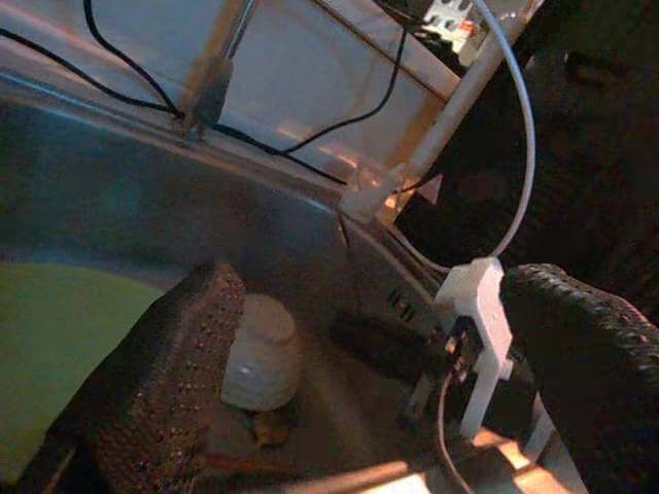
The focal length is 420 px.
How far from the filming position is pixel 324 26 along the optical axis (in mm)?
511

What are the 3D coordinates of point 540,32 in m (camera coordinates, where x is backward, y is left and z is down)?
(-0.486, -0.248, -0.258)

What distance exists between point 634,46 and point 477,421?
1.386 feet

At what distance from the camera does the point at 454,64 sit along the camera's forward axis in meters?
0.614

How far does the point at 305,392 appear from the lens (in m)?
0.499

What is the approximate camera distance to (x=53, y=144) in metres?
0.357

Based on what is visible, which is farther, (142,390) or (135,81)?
(135,81)

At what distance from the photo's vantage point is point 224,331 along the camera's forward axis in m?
0.087

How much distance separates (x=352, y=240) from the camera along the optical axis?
537 millimetres

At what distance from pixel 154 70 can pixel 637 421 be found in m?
0.510

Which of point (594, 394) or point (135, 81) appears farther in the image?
point (135, 81)

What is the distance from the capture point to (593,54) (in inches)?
17.40

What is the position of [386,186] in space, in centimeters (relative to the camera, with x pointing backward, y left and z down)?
(-55.1, -7.4, -8.4)

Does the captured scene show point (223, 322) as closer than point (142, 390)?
No

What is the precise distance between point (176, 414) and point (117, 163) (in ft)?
1.277

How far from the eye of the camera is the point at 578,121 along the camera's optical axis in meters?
0.447

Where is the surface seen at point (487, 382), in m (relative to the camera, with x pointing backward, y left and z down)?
(-0.217, -0.082, 0.069)

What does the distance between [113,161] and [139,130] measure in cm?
3.9

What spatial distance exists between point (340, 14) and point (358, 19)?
0.027m

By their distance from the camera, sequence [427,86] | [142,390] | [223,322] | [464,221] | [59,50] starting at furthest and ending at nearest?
[427,86] → [464,221] → [59,50] → [223,322] → [142,390]

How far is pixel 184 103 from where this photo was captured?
1.549ft

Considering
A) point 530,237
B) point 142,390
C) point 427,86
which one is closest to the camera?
point 142,390

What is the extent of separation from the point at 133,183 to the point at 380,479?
13.91 inches
